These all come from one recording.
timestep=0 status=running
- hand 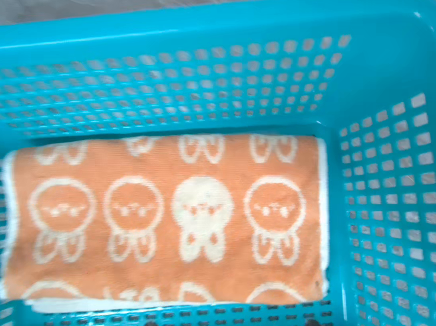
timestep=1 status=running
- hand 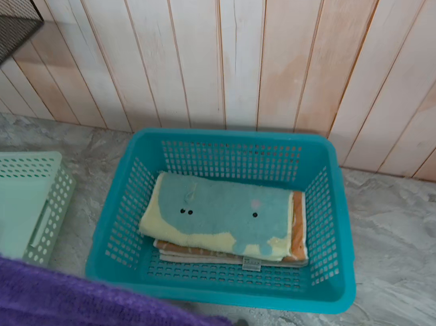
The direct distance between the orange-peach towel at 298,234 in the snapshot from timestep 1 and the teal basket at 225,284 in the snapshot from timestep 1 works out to one hundred forty-three millimetres.
